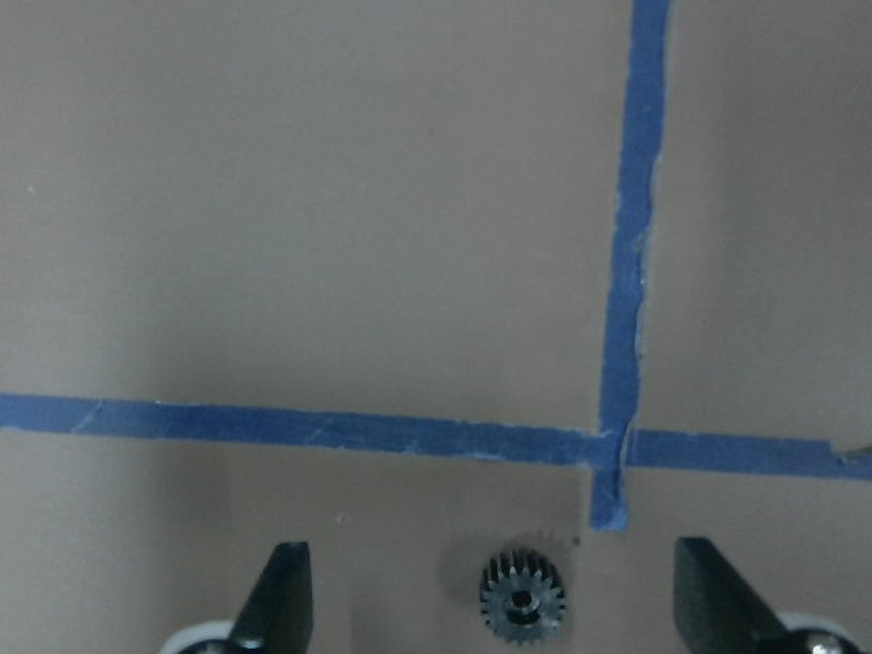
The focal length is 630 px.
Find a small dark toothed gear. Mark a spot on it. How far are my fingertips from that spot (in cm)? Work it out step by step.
Where the fingertips would meet: pixel (488, 556), depth ≈ 16.0 cm
Small dark toothed gear: pixel (522, 596), depth ≈ 16.5 cm
Ahead = object depth − fingertip depth = 16.5 − 16.0 = 0.5 cm
Right of the fingertips ≈ 0.9 cm
Down from the fingertips ≈ 1.2 cm
Straight-line distance = √(ahead² + right² + down²) = √(0.5² + 0.9² + 1.2²) = 1.6 cm
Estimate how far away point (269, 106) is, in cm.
15.9
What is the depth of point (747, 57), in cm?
15.3
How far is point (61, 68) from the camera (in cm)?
16.1
